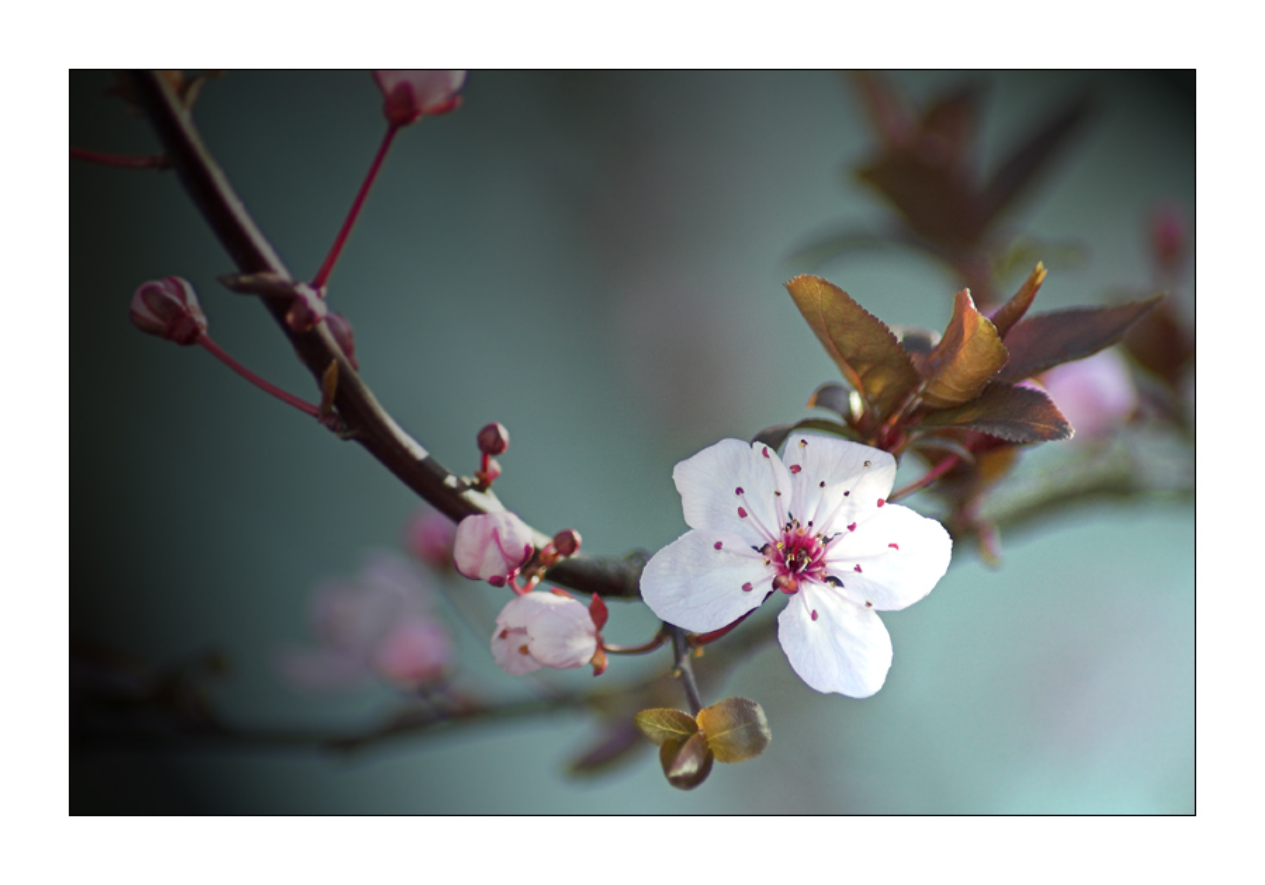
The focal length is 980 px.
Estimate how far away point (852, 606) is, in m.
0.074
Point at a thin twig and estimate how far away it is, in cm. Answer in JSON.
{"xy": [325, 346], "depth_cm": 7.4}
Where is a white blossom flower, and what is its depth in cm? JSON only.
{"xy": [799, 552], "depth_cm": 7.6}
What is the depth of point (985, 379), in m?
0.074
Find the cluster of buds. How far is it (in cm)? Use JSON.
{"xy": [530, 607], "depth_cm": 7.2}
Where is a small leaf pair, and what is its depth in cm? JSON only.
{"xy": [704, 738], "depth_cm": 7.3}
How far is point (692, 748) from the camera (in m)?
0.073
